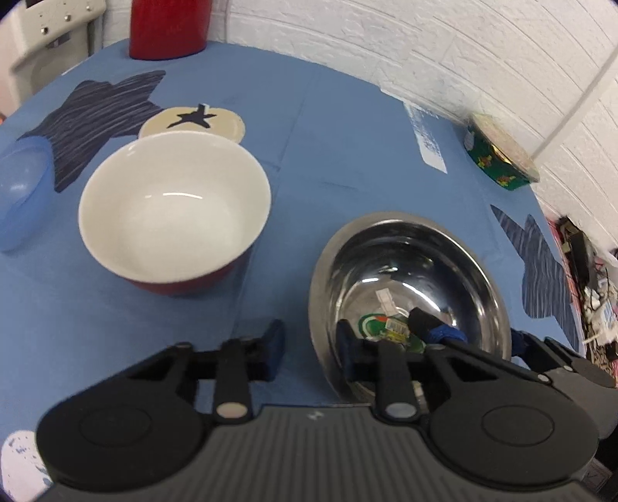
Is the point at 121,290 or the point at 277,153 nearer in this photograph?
the point at 121,290

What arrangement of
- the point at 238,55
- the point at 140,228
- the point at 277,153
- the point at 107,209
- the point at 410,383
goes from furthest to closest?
the point at 238,55 → the point at 277,153 → the point at 140,228 → the point at 107,209 → the point at 410,383

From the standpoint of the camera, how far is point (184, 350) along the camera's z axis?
89 mm

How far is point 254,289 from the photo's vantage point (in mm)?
179

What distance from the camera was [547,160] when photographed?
465 mm

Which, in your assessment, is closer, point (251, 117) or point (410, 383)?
point (410, 383)

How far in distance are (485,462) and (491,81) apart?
56.1 centimetres

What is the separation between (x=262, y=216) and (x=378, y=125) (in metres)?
0.274

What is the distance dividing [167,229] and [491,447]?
0.624 ft

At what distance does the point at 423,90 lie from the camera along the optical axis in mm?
428

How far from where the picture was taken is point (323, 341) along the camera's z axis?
126 mm

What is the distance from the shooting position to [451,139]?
40.9cm

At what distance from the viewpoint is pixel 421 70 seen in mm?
397

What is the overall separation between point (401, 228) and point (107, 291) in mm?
196

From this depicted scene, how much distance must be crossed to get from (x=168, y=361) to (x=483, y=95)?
0.579m

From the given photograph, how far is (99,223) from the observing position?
0.393 feet

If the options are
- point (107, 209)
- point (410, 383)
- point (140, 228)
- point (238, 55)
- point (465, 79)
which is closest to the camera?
point (410, 383)

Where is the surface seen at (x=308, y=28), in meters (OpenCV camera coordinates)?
(-0.018, -0.375, 0.365)

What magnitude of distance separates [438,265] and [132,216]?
211 mm

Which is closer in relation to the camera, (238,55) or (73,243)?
(73,243)

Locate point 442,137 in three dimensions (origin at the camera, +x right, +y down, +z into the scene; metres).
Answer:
(0.194, -0.188, 0.399)

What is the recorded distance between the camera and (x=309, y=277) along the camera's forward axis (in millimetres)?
196

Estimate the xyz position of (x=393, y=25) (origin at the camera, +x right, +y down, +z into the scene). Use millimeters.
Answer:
(119, -370, 339)
